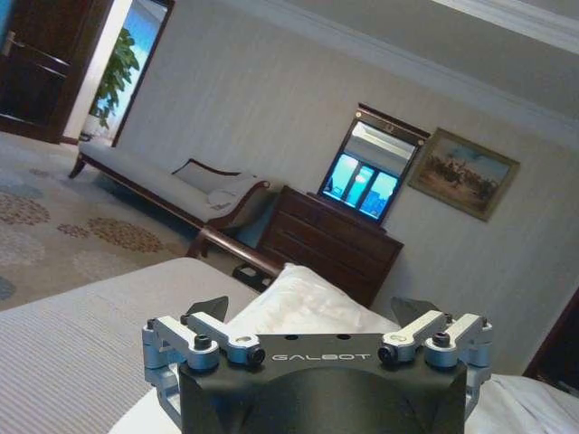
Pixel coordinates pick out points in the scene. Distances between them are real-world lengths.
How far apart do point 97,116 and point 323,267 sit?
4118mm

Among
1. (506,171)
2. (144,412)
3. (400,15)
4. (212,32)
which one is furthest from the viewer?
(212,32)

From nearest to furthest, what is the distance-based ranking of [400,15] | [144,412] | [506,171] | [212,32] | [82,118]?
[144,412] → [400,15] → [506,171] → [212,32] → [82,118]

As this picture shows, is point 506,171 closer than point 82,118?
Yes

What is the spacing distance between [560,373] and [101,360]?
3.535 meters

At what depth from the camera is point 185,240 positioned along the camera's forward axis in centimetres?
326.7

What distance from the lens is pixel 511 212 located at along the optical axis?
3.243 meters

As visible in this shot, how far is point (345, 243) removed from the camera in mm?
3078

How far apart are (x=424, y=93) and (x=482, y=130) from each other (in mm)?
631

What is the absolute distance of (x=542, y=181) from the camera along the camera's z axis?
3179mm

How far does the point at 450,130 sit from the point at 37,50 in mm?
4211

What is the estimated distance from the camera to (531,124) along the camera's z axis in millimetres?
3173

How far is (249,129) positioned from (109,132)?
248.9 cm

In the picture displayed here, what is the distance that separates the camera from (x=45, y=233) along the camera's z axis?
2.197 m

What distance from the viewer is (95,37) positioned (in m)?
4.003

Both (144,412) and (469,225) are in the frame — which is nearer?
(144,412)

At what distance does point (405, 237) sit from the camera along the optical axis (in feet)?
11.292

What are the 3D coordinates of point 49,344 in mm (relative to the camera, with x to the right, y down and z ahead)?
(-544, 279, 797)

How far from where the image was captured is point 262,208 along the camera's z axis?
340.8 cm

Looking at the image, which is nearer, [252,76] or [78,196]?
[78,196]

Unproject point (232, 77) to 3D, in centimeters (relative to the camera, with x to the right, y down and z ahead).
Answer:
(-61.3, -151.2, 372.5)

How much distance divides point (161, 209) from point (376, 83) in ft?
8.286

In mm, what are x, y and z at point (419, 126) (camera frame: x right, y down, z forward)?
(1221, -905, 3371)
